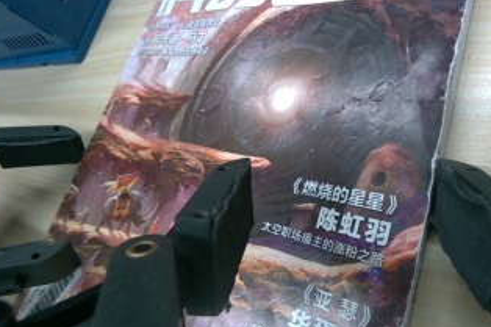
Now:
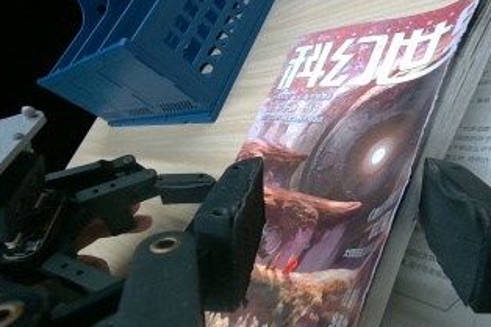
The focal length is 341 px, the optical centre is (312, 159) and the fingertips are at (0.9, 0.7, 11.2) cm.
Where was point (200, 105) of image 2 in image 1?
[58, 40]
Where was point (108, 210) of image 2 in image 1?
out of view
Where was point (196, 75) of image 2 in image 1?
out of view
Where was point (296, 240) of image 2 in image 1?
[177, 200]
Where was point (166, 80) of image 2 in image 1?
out of view
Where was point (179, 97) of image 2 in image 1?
[23, 28]
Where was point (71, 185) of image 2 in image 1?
out of view
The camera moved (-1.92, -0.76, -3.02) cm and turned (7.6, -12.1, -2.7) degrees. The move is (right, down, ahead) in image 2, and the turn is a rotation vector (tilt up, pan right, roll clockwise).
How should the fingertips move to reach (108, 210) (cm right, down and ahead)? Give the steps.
In image 1: out of view, so can't triangulate
Depth by eye ≈ 22.9 cm
Right of the camera = (x − centre x) × depth ÷ focal length = (108 − 312) × 22.9 ÷ 341 = -13.7 cm
Down from the camera = (y − centre y) × depth ÷ focal length = (210 − 159) × 22.9 ÷ 341 = 3.4 cm
From the fingertips = (right, down, depth) − fingertips = (-13.7, 3.4, 22.9) − (0.9, 0.7, 11.2) = (-14.6, 2.7, 11.7) cm
Between the fingers? no
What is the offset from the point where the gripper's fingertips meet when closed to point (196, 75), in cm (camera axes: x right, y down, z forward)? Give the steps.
In image 1: out of view, so can't triangulate
Depth by eye ≈ 30.0 cm
Right of the camera = (x − centre x) × depth ÷ focal length = (196 − 312) × 30.0 ÷ 341 = -10.2 cm
Down from the camera = (y − centre y) × depth ÷ focal length = (75 − 159) × 30.0 ÷ 341 = -7.4 cm
From the fingertips = (right, down, depth) − fingertips = (-10.2, -7.4, 30.0) − (0.9, 0.7, 11.2) = (-11.1, -8.1, 18.8) cm
Between the fingers? no
